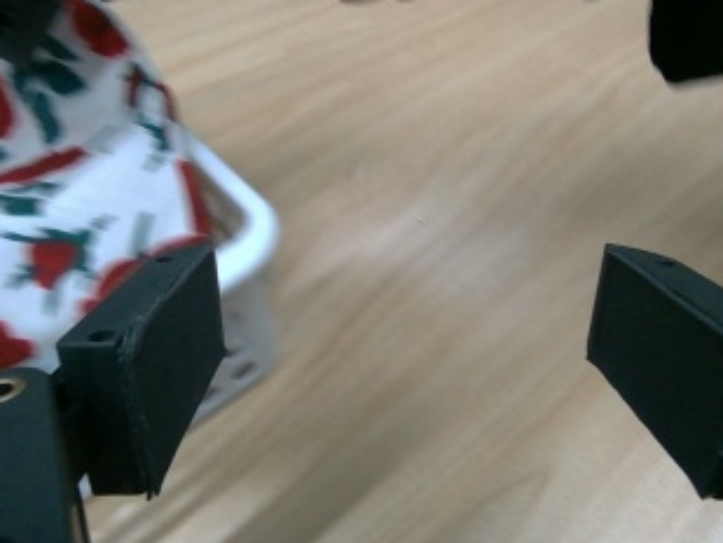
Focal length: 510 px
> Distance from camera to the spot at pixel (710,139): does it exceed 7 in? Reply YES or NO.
YES
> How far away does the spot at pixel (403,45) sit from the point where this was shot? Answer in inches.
Around 13.9 in
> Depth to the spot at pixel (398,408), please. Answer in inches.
Around 7.0 in
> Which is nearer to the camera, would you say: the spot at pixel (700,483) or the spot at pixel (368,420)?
The spot at pixel (700,483)
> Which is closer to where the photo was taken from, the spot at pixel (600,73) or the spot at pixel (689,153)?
The spot at pixel (689,153)
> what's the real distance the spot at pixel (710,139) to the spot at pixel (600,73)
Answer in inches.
Around 3.2 in
